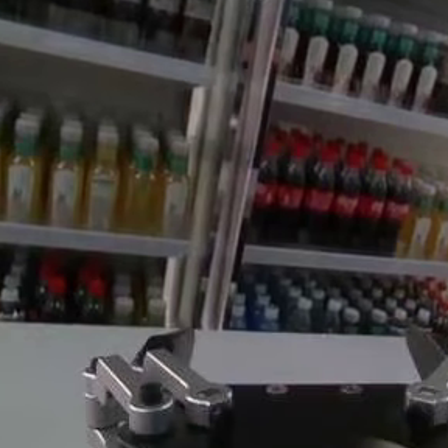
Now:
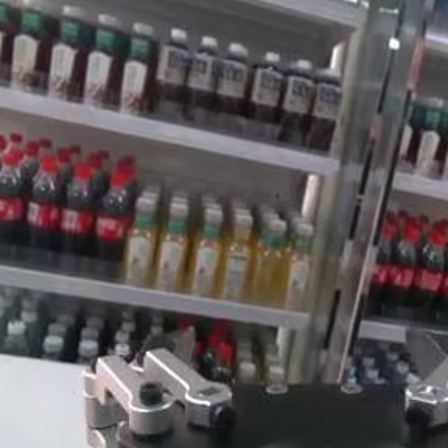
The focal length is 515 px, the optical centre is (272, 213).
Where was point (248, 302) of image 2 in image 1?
[120, 231]
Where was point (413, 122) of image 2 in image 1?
[299, 25]
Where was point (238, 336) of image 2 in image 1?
[117, 270]
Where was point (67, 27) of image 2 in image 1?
out of view
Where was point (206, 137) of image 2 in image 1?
[51, 38]
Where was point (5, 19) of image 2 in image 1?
out of view
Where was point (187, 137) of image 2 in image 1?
[28, 38]
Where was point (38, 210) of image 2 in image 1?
out of view
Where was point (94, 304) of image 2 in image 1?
out of view
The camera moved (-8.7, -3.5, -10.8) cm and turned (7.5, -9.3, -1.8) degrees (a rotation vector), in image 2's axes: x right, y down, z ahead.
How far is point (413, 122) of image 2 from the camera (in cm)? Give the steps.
Match in image 1: (299, 25)
Lens distortion: small
Without the rotation = (299, 25) rotated by (-7.5, 9.3, 1.8) degrees = (387, 97)
Disparity in x = 387 − 413 = -26 px
Pixels from centre = 387 − 272 = 115 px
Depth = (focal length × move right − pixels from centre × move ahead) ÷ disparity = (515 × (-8.7) − 115 × (-10.8)) ÷ (-26) = (-4480.5 − (-1242)) ÷ (-26) = -3238.5 ÷ (-26) = 124.6 cm
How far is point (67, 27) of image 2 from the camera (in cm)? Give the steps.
Match in image 1: out of view, so can't triangulate
Depth ≈ 105.5 cm
